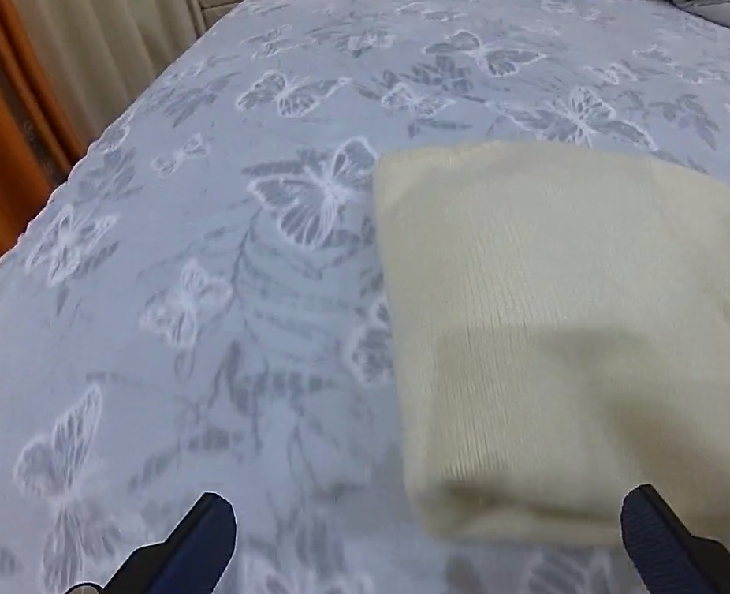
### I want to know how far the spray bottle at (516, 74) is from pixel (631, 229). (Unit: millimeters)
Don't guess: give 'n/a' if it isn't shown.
n/a

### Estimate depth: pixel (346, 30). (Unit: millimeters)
658

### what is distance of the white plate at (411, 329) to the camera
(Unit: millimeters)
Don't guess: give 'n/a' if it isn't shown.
n/a

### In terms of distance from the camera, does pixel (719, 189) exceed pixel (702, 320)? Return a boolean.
true

